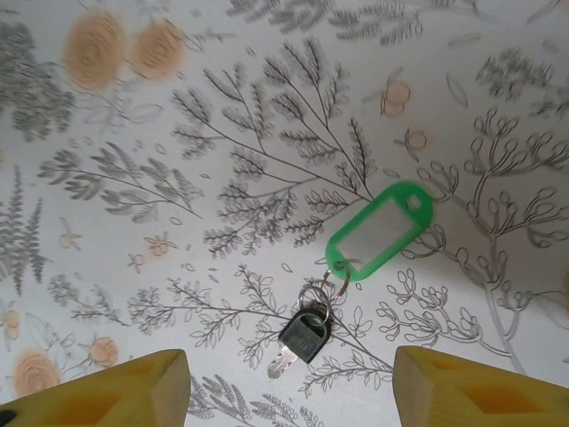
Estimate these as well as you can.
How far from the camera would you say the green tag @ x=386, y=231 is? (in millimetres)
153 millimetres
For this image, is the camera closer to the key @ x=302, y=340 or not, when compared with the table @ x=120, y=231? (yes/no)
Yes
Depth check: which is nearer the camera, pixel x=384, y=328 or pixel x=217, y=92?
Pixel x=384, y=328
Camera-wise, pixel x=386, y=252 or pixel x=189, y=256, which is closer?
Pixel x=386, y=252
